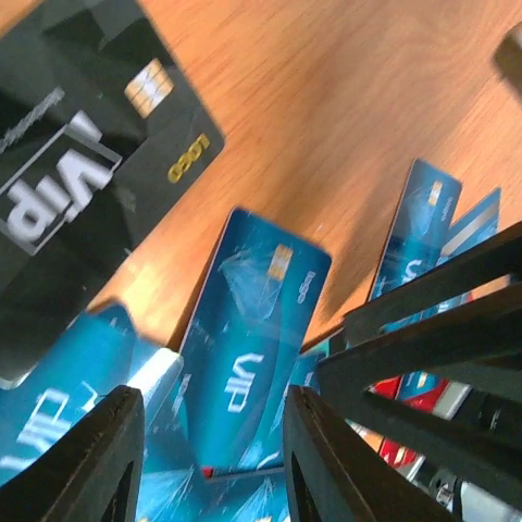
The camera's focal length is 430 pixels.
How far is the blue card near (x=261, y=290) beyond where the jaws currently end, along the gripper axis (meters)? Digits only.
0.054
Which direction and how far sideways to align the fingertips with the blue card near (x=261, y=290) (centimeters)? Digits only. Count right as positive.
1.6
